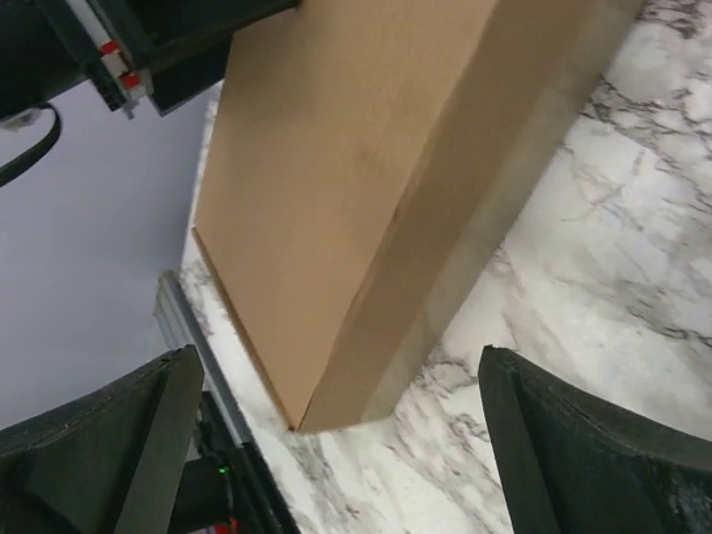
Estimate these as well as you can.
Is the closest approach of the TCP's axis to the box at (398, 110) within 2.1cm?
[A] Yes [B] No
B
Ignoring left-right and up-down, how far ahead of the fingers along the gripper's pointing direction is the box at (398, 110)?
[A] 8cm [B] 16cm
A
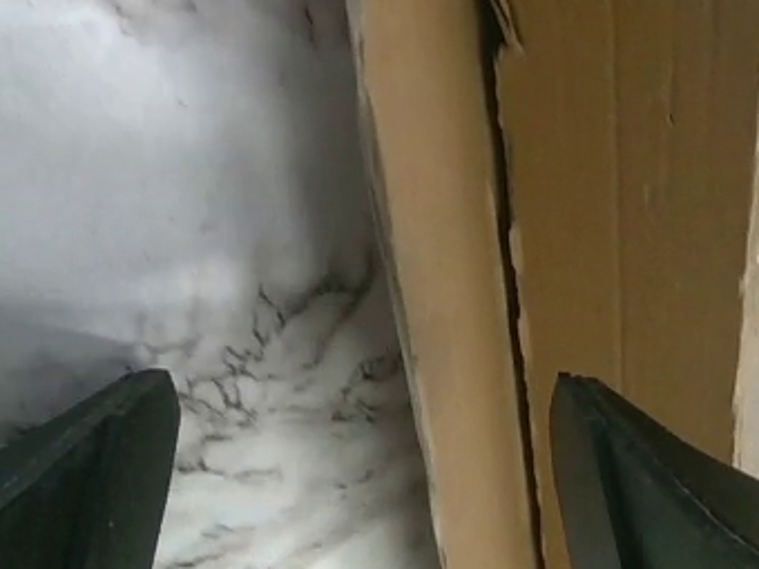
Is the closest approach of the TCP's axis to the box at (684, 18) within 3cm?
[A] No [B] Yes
A
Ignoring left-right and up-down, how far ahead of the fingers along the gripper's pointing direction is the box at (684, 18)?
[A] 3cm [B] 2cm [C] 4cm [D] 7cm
C
